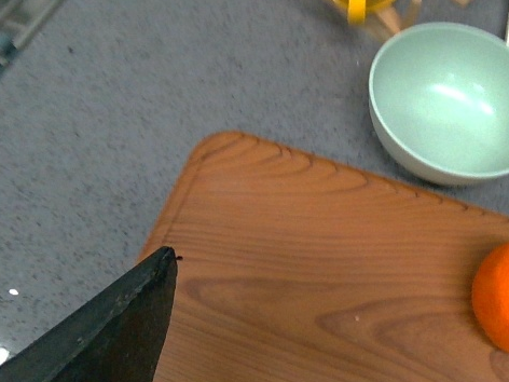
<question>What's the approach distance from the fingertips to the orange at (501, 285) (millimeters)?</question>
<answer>around 108 mm</answer>
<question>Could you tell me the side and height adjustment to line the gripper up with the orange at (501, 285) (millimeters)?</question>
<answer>right by 102 mm; down by 108 mm</answer>
